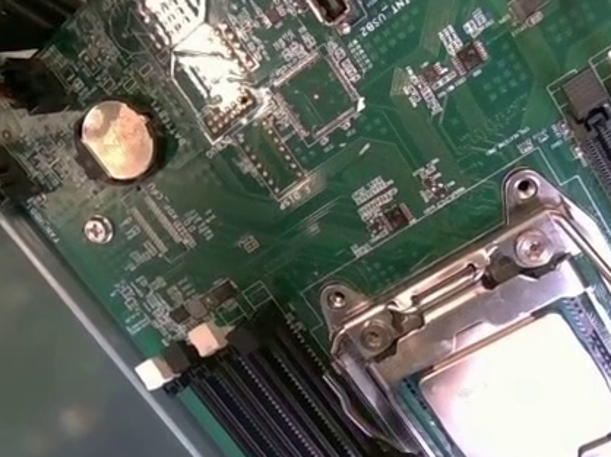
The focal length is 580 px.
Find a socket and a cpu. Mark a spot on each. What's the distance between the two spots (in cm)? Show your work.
Socket: at (526, 359), depth ≈ 14.7 cm
Cpu: at (521, 396), depth ≈ 15.1 cm
Offset in the image plane ≈ 1.0 cm
Depth offset = 15.1 − 14.7 = 0.4 cm
Total distance = √(offset in the image plane² + depth offset²) = √(1.0² + 0.4²) = 1.1 cm
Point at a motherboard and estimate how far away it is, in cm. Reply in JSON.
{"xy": [250, 127], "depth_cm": 14.5}
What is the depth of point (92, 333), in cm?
16.8
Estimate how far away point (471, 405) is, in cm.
15.4
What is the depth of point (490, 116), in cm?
13.4
